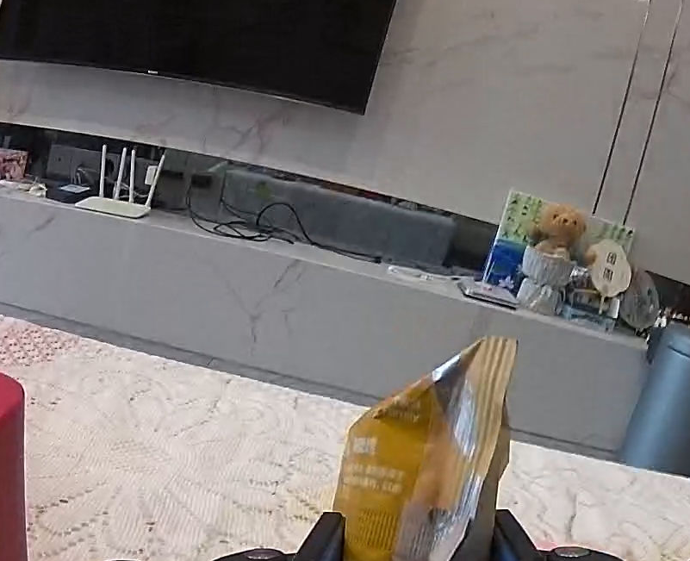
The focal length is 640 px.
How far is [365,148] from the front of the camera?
1.726 m

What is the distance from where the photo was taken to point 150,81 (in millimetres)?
1731

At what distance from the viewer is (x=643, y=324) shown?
5.359 feet

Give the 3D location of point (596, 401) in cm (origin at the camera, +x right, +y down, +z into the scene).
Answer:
(64.3, 30.0, 153.4)

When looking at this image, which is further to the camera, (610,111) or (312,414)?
(610,111)

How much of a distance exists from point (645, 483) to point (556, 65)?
4.895 ft

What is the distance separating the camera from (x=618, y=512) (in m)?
0.349

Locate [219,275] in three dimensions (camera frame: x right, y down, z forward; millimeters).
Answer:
(-308, -17, 1556)

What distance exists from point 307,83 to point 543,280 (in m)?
0.800

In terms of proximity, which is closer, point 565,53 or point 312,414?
point 312,414

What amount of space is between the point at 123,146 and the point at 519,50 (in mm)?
1135

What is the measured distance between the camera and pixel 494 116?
5.523ft

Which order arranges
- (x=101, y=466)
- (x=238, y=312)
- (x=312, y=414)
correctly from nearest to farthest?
(x=101, y=466)
(x=312, y=414)
(x=238, y=312)

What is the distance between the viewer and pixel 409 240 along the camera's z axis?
1.767m

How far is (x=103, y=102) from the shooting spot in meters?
1.750

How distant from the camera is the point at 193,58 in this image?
1619mm

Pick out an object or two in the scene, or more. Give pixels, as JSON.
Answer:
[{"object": "lace-covered tabletop", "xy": [179, 436]}, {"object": "yellow snack pouch", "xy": [420, 514]}]

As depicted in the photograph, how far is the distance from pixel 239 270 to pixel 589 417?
96.0 centimetres
